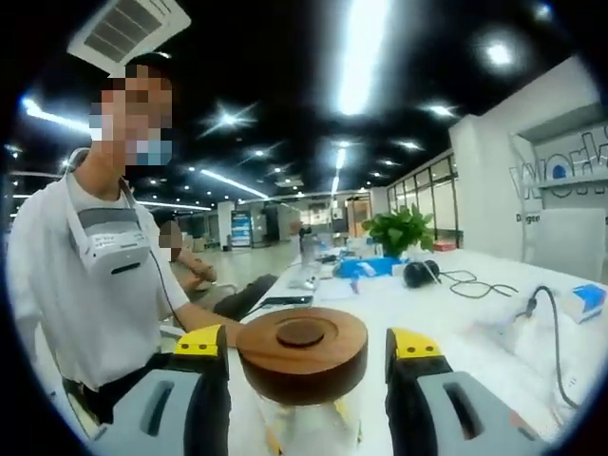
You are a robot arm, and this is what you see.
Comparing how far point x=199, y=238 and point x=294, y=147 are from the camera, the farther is point x=199, y=238.
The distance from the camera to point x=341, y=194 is 5.2 metres.
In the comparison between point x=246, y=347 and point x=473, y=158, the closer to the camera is point x=246, y=347.
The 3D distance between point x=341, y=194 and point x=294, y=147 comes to 1.9 metres.
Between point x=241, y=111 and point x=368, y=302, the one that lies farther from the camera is point x=241, y=111.
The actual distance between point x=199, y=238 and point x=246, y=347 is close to 5.7 metres.
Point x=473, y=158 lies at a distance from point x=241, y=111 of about 3.6 metres.
